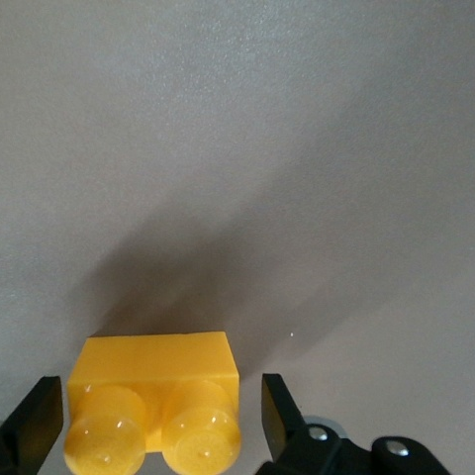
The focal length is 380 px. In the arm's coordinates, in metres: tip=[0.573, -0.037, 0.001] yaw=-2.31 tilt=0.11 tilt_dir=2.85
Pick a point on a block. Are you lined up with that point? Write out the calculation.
Block: at (153, 390)
Spot straight below the gripper: (163, 386)
Offset right in the picture: about -0.004 m
Offset up in the picture: about 0.013 m
Picture right, in the arm's axes = (cos(yaw), sin(yaw)) = (cos(-2.31), sin(-2.31)) = (-0.674, -0.739)
Picture up, in the arm's axes = (-sin(yaw), cos(yaw)) = (0.739, -0.674)
Move = offset right * picture right + offset up * picture up = -0.004 * (-0.674, -0.739) + 0.013 * (0.739, -0.674) = (0.012, -0.006) m
Goal = tip + move = (0.573, -0.037) + (0.012, -0.006) = (0.585, -0.043) m
Length of the move = sqrt(0.012^2 + (-0.006)^2) = 0.013 m
Lined up (within 0.02 m)? 0.013 < 0.02, so yes
